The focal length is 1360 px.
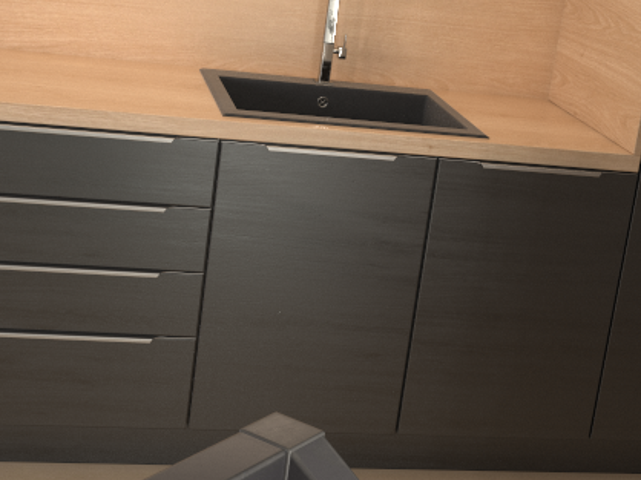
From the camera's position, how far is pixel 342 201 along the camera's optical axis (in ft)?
10.1

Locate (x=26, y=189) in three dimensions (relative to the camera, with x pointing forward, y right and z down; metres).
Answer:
(2.94, -0.63, -0.11)

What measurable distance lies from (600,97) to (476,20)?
44cm

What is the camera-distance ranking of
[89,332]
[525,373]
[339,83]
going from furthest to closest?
[339,83], [525,373], [89,332]

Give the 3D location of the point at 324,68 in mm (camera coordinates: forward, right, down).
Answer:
(3480, 10, -442)

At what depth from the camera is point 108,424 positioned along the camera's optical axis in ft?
10.3

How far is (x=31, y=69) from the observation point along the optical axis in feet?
10.5

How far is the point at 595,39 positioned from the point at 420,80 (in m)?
0.49

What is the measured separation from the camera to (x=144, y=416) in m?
3.15

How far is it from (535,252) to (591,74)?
0.54m

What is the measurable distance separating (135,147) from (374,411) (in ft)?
2.83

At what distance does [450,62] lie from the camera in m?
3.64

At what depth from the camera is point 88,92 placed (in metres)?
3.06

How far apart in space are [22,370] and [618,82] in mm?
1554

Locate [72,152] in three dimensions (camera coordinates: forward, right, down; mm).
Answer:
(2927, -528, -188)

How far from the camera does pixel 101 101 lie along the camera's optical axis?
299 cm

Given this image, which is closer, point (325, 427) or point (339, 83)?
point (325, 427)

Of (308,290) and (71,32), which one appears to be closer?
(308,290)

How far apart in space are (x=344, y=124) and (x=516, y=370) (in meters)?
0.75

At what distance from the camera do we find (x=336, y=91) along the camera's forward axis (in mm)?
3475

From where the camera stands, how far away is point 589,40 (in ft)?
11.4

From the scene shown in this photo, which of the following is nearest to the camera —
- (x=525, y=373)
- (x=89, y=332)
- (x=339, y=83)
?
(x=89, y=332)

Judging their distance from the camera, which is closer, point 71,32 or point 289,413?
point 289,413
